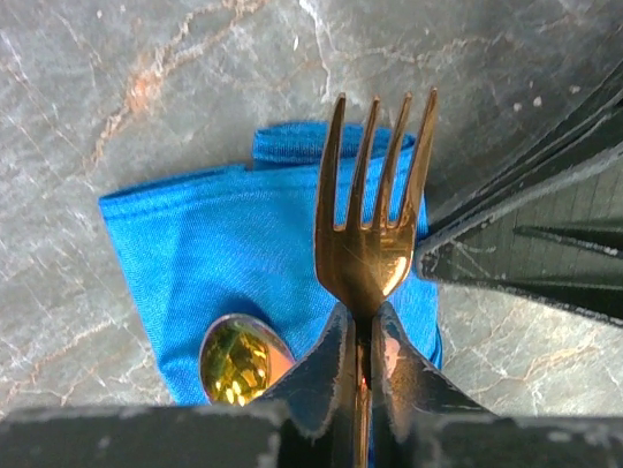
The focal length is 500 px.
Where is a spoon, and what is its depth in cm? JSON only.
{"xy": [247, 359], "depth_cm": 17.1}
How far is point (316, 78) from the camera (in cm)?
16.8
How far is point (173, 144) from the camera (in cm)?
17.2
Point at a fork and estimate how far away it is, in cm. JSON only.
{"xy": [362, 251], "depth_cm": 11.9}
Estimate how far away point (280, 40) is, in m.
0.17
